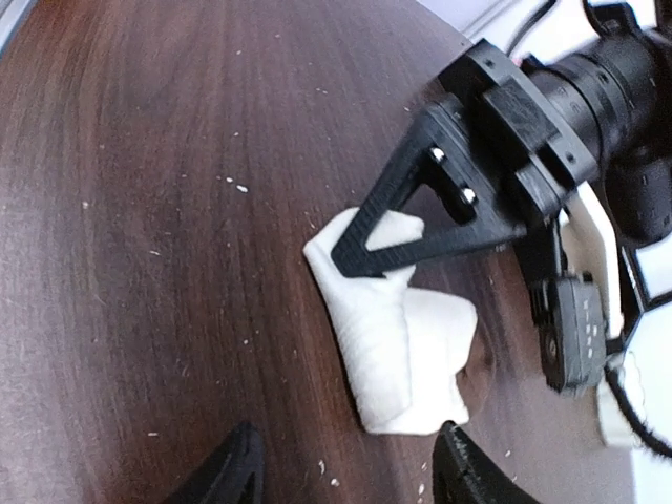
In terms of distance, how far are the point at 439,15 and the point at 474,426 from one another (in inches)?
29.78

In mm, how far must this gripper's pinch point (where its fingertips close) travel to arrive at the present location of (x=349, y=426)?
53

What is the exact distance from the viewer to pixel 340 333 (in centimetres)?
15.1

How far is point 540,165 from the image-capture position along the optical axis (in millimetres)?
109

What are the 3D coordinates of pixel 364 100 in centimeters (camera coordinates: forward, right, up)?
(25.2, 1.8, 11.2)

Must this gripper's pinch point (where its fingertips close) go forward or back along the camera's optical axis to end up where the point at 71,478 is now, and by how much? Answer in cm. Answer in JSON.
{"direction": "back", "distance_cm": 2.0}

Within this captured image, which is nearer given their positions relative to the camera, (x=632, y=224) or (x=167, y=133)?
(x=167, y=133)

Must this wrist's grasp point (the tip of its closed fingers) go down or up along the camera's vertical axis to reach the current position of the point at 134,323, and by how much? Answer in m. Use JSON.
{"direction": "up", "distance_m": 0.029}

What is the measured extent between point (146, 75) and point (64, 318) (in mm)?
122

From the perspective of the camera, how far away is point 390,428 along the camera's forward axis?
148 millimetres

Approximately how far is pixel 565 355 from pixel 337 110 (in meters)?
0.195

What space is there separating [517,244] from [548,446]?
0.188 meters

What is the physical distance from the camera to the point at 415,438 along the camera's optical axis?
0.158 meters

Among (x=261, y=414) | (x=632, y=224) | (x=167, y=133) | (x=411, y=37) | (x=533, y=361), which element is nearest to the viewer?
(x=261, y=414)

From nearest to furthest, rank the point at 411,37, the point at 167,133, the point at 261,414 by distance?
the point at 261,414, the point at 167,133, the point at 411,37

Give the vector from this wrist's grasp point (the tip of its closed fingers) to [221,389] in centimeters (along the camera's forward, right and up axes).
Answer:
(2.4, -4.5, 0.5)

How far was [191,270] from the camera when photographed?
0.417ft

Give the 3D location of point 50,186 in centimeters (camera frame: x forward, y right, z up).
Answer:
(10.1, -10.9, 2.4)

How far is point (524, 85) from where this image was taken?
10.7cm

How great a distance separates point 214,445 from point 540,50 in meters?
0.805

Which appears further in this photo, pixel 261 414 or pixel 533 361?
pixel 533 361

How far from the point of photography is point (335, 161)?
0.203 meters

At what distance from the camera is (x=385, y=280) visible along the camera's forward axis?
0.153 m

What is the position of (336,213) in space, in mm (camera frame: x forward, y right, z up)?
(185, -2, 19)

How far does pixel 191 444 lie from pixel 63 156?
0.118 meters

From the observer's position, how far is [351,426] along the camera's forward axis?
0.141 m

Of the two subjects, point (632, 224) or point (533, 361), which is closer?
point (632, 224)
